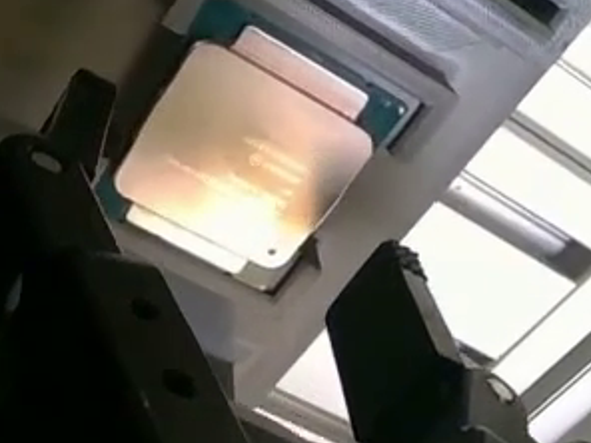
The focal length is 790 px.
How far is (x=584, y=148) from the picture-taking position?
0.620ft

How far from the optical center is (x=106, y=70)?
158mm

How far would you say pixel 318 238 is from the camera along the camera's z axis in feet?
0.60

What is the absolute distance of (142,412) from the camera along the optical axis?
0.07 meters

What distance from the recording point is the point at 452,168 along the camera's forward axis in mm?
178

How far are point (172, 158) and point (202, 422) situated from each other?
0.09 meters

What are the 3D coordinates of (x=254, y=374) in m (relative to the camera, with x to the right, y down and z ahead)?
(-0.011, 0.040, 0.205)

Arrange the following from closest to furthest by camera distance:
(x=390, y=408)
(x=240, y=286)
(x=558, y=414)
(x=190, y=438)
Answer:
(x=190, y=438) < (x=390, y=408) < (x=240, y=286) < (x=558, y=414)

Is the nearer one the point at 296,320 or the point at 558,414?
the point at 296,320

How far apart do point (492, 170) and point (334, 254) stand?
4.1cm

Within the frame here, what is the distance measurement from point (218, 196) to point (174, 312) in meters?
0.07

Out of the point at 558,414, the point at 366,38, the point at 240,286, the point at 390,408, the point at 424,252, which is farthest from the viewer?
the point at 558,414

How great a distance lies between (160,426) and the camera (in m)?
0.07

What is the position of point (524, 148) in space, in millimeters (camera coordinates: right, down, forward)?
(52, -17, 187)

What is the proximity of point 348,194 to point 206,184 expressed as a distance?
36mm

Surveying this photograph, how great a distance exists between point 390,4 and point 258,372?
0.323ft

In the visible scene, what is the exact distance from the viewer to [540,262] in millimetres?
205

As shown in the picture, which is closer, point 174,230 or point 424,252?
point 174,230

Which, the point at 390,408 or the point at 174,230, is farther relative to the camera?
the point at 174,230

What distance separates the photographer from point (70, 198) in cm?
10.2

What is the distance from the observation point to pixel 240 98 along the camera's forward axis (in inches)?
5.88

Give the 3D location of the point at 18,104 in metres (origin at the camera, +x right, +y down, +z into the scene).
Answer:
(-0.058, -0.024, 0.160)

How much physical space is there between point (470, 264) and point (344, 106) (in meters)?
0.07
